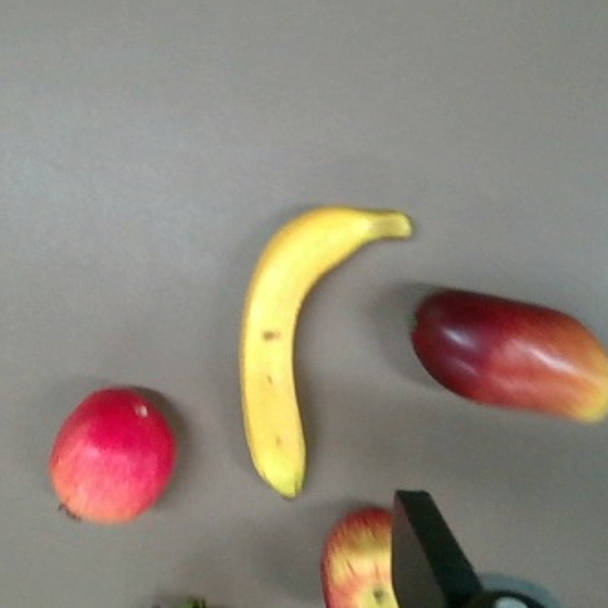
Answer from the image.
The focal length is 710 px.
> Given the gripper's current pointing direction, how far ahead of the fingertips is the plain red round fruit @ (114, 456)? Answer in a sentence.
For the fingertips to be even with the plain red round fruit @ (114, 456), the arm must advance 24.6 centimetres.
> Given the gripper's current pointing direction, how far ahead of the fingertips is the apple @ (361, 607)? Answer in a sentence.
For the fingertips to be even with the apple @ (361, 607), the arm must advance 22.4 centimetres.
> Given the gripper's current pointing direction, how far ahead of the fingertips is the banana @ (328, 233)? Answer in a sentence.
For the fingertips to be even with the banana @ (328, 233), the arm must advance 27.4 centimetres.
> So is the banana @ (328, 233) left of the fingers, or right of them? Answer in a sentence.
Compared with the jaws, the banana @ (328, 233) is off to the right.
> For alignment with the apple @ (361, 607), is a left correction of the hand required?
No
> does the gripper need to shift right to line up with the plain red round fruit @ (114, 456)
No
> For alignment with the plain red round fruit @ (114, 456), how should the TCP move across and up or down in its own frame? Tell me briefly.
Move the gripper 5.6 centimetres left and 7.6 centimetres down.
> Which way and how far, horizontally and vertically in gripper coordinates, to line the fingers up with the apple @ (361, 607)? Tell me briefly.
Shift 8.6 centimetres right and 15.6 centimetres down.
